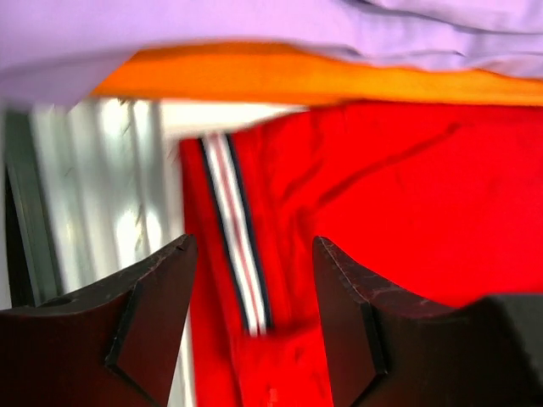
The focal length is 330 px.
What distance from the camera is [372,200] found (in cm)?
23.6

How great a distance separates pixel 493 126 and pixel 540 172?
0.217 feet

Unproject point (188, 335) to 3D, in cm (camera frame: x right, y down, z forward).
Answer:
(-5.0, 8.4, 21.7)

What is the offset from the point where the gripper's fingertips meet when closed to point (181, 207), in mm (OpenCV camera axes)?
(-44, -16, 48)

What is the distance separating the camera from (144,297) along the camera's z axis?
0.292ft

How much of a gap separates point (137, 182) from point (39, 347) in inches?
5.71

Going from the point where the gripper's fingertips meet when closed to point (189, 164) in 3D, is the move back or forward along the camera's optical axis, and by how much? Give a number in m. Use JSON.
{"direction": "forward", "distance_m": 0.041}

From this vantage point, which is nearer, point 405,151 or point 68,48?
point 68,48

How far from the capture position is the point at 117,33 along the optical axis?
0.107 metres

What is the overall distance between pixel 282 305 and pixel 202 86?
0.147 metres

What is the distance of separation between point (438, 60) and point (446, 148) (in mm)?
83

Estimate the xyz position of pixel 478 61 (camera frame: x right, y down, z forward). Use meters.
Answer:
(0.119, -0.081, 0.184)

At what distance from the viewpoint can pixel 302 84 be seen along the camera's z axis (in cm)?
16.9

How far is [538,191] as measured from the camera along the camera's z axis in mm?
277

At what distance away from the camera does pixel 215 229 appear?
201mm

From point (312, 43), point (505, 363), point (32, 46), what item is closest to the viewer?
point (505, 363)

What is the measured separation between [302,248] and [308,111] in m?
0.089

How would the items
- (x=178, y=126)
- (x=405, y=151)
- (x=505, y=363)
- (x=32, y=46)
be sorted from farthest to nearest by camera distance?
(x=405, y=151) → (x=178, y=126) → (x=32, y=46) → (x=505, y=363)

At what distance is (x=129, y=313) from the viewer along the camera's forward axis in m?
0.079

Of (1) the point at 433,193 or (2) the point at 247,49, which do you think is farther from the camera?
(1) the point at 433,193

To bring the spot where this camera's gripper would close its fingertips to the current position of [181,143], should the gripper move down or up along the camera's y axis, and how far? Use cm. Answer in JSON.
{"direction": "up", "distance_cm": 5.2}

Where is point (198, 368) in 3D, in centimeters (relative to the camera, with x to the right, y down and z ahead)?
(-4.5, 11.0, 22.5)

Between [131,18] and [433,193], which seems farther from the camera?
[433,193]

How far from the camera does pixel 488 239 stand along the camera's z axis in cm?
27.0

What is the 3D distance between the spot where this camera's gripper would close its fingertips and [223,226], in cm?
5.7

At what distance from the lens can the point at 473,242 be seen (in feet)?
0.873

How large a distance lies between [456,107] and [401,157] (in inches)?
2.08
